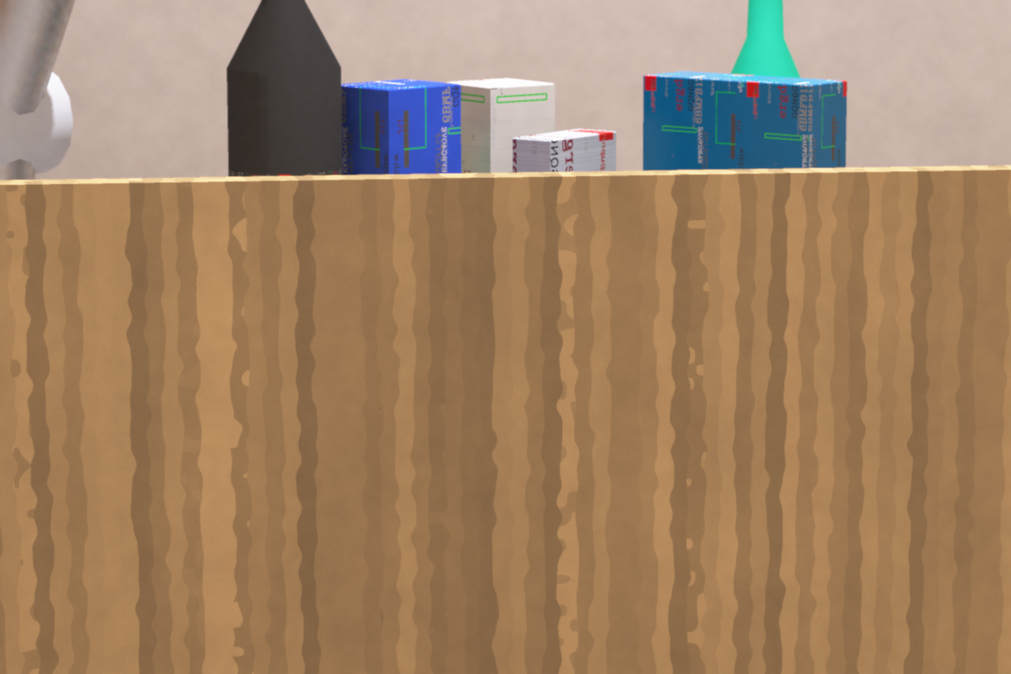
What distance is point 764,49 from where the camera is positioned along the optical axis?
2.615 m

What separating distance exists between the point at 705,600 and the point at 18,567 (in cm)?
35.2

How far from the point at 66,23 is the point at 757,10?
1.963ft

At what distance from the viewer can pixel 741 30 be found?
522.0 centimetres

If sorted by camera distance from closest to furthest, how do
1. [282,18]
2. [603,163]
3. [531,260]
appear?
[531,260] < [282,18] < [603,163]

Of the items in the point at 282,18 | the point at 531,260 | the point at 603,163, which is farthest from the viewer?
the point at 603,163

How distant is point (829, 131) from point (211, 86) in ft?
9.528

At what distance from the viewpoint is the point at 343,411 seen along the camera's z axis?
1.552 metres

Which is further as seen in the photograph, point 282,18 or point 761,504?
point 282,18

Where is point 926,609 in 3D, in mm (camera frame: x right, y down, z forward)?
(220, 142, 1604)

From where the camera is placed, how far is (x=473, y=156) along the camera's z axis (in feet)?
8.505

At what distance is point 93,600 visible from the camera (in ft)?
5.095

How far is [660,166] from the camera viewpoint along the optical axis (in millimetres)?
2468

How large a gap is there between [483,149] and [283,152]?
29.1 centimetres

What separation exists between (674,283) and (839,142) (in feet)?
2.875

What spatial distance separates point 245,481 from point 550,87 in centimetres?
109.8

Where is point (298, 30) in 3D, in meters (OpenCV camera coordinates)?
(-0.157, -0.233, 2.334)

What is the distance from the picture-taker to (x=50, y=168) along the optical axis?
2.472 m

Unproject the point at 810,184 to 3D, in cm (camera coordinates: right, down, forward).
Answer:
(15.5, -7.8, 156.0)

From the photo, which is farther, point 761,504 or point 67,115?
point 67,115

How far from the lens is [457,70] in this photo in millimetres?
5207

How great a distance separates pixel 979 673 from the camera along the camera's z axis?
1613 mm
